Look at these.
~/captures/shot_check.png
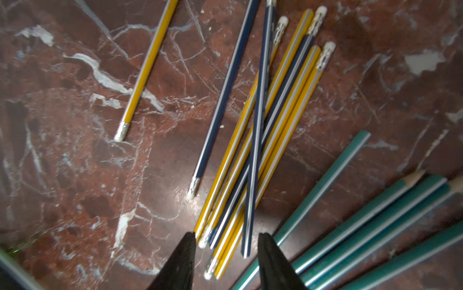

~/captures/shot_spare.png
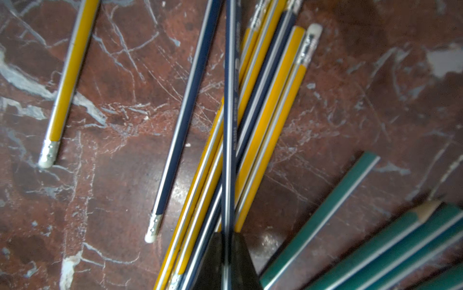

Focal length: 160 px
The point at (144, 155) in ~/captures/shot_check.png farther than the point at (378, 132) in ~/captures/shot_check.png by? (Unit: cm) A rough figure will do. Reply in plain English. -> The point at (144, 155) in ~/captures/shot_check.png sits deeper in the scene than the point at (378, 132) in ~/captures/shot_check.png, by 4 centimetres.
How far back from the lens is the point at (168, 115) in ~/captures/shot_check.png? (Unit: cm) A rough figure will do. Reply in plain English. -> In camera coordinates, the point at (168, 115) in ~/captures/shot_check.png has a depth of 15 centimetres.
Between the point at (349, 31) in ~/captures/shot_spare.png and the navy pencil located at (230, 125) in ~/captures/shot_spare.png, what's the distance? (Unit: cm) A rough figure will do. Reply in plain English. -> The actual distance between the point at (349, 31) in ~/captures/shot_spare.png and the navy pencil located at (230, 125) in ~/captures/shot_spare.png is close to 8 centimetres.
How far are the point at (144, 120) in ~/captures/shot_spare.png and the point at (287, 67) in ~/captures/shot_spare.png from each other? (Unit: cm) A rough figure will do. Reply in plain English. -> The distance separating the point at (144, 120) in ~/captures/shot_spare.png and the point at (287, 67) in ~/captures/shot_spare.png is roughly 9 centimetres.
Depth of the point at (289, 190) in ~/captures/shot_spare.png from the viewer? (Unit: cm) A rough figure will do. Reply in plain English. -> In camera coordinates, the point at (289, 190) in ~/captures/shot_spare.png has a depth of 10 centimetres.
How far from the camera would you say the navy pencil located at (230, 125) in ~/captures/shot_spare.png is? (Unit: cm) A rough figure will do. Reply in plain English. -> The navy pencil located at (230, 125) in ~/captures/shot_spare.png lies at roughly 8 centimetres from the camera.
